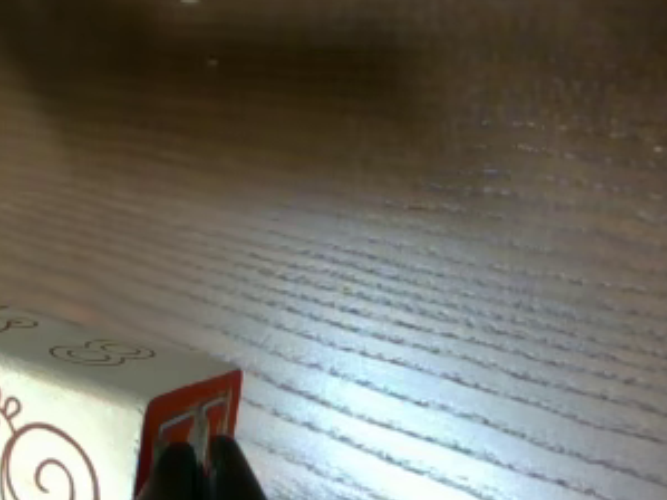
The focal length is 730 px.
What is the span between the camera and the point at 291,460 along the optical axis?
8.14 inches

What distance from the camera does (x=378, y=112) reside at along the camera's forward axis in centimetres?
18.2

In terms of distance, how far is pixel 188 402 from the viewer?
0.343 ft

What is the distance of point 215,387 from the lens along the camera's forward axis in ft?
0.364

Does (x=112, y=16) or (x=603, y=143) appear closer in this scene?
(x=603, y=143)

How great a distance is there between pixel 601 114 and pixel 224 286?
102 mm

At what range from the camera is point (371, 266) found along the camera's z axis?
0.189 metres

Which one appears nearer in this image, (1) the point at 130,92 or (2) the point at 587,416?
(2) the point at 587,416

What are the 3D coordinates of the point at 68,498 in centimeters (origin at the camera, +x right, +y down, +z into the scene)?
(-3.7, 3.5, 9.8)

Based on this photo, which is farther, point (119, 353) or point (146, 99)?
point (146, 99)

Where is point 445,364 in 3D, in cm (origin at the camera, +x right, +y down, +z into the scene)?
(2.6, 2.8, 18.8)

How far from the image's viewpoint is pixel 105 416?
96 mm

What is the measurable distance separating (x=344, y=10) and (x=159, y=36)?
5.3cm

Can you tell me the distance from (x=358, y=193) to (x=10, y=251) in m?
0.120

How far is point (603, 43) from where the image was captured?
0.543ft

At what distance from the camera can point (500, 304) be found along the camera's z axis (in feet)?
0.595

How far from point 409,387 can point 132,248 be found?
8.8cm

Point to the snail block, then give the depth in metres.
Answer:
[45, 485], 0.099 metres
